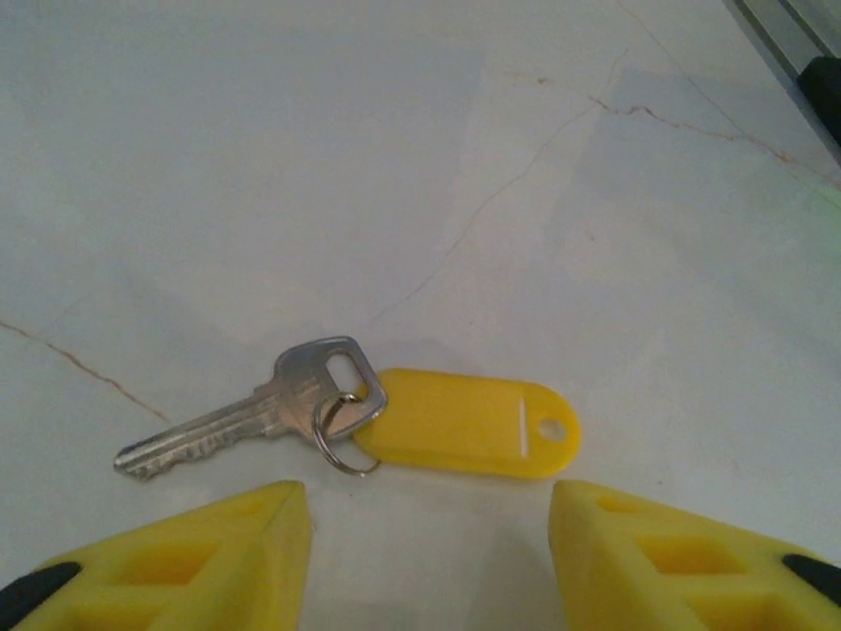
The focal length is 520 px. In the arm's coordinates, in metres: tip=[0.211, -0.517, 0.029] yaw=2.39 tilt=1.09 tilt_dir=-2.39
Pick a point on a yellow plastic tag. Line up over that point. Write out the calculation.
Yellow plastic tag: pixel (442, 421)
Where the gripper would land: (423, 521)
Error right in the picture ≈ 0.003 m
Error up in the picture ≈ 0.018 m
Picture right, in the arm's axes = (cos(yaw), sin(yaw)) = (cos(2.39), sin(2.39)) = (-0.731, 0.683)
Picture up, in the arm's axes = (-sin(yaw), cos(yaw)) = (-0.683, -0.731)
Move = error right × picture right + error up × picture up = 0.003 × (-0.731, 0.683) + 0.018 × (-0.683, -0.731) = (-0.014, -0.011) m
Target = tip + move = (0.211, -0.517) + (-0.014, -0.011) = (0.197, -0.528) m
Length of the move = √((-0.014)² + (-0.011)²) = 0.018 m
Already lined up (within 0.02 m)? 0.018 < 0.02, so yes
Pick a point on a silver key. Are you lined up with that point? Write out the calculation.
Silver key: pixel (281, 406)
Where the gripper would land: (423, 521)
Error right in the picture ≈ -0.030 m
Error up in the picture ≈ 0.022 m
Picture right, in the arm's axes = (cos(yaw), sin(yaw)) = (cos(2.39), sin(2.39)) = (-0.731, 0.683)
Picture up, in the arm's axes = (-sin(yaw), cos(yaw)) = (-0.683, -0.731)
Move = error right × picture right + error up × picture up = -0.030 × (-0.731, 0.683) + 0.022 × (-0.683, -0.731) = (0.007, -0.037) m
Target = tip + move = (0.211, -0.517) + (0.007, -0.037) = (0.218, -0.554) m
Length of the move = √(0.007² + (-0.037)²) = 0.038 m
Lined up (within 0.02 m)? 0.038 ≥ 0.02, so no
